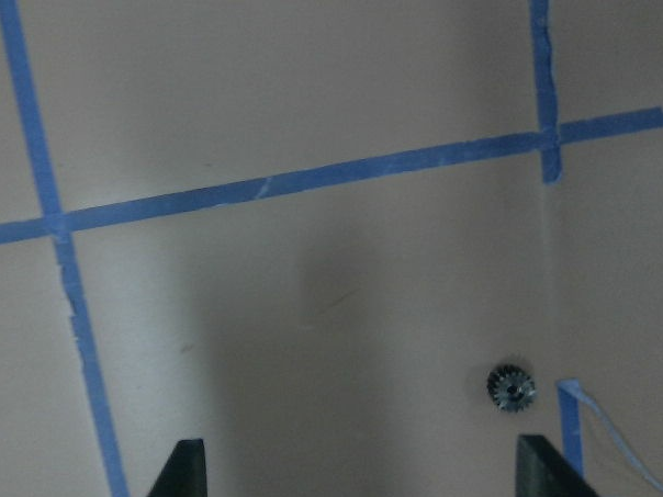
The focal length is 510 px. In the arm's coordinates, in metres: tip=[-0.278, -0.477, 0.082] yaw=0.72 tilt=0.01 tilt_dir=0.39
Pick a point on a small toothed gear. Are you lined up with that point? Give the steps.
Small toothed gear: pixel (510, 386)
Where the gripper would land: (341, 354)
Error right in the picture ≈ 0.086 m
Error up in the picture ≈ -0.018 m
Picture right, in the arm's axes = (cos(yaw), sin(yaw)) = (cos(0.72), sin(0.72)) = (0.752, 0.659)
Picture up, in the arm's axes = (-sin(yaw), cos(yaw)) = (-0.659, 0.752)
Move = error right · picture right + error up · picture up = 0.086 · (0.752, 0.659) + (-0.018) · (-0.659, 0.752) = (0.077, 0.043) m
Goal = tip + move = (-0.278, -0.477) + (0.077, 0.043) = (-0.201, -0.434) m
Distance to move = √(0.077² + 0.043²) = 0.088 m
Lined up (within 0.02 m)? 0.088 ≥ 0.02, so no
